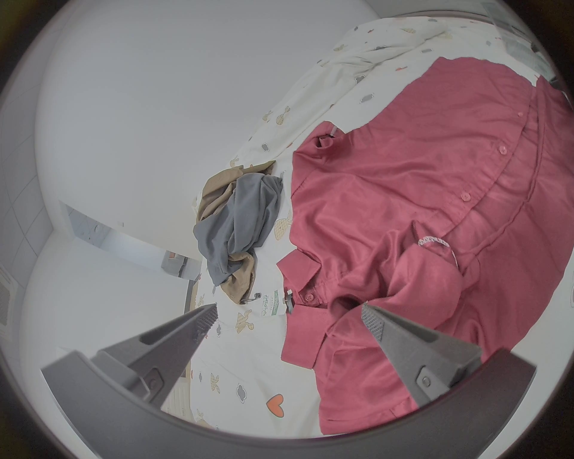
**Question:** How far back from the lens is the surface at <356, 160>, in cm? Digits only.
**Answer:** 24.2

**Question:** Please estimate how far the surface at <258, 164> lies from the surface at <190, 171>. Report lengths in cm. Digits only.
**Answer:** 69.7

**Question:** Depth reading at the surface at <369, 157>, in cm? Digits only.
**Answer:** 22.4

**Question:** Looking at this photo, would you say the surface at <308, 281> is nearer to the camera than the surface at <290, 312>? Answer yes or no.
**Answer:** Yes.

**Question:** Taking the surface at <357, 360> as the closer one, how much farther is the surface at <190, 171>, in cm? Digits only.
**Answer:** 91.0

